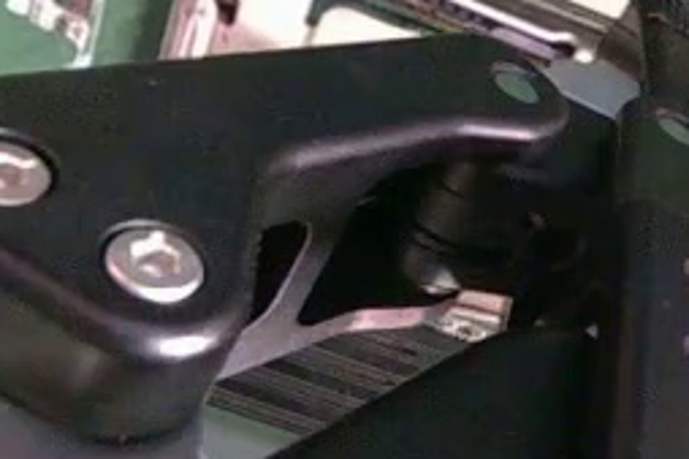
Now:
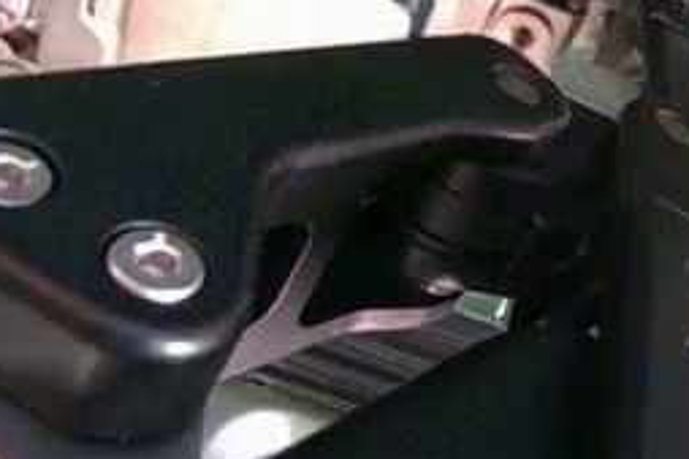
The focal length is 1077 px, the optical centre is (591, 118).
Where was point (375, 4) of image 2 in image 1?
hidden
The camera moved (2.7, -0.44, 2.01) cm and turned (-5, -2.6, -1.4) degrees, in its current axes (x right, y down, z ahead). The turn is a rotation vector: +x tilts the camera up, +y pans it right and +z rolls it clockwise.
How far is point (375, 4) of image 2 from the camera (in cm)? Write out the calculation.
Same point in image 1: hidden, so can't triangulate
Depth by eye ≈ 15.2 cm
